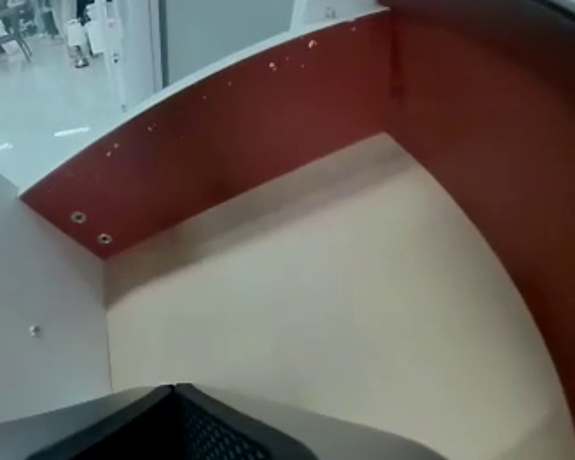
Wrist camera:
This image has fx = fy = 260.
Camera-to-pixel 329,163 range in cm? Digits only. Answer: 20.8
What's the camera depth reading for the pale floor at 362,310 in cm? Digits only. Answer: 15.7
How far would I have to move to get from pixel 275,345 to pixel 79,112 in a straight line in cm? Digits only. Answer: 163.1
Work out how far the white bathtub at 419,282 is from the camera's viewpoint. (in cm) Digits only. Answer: No white bathtub in this image.
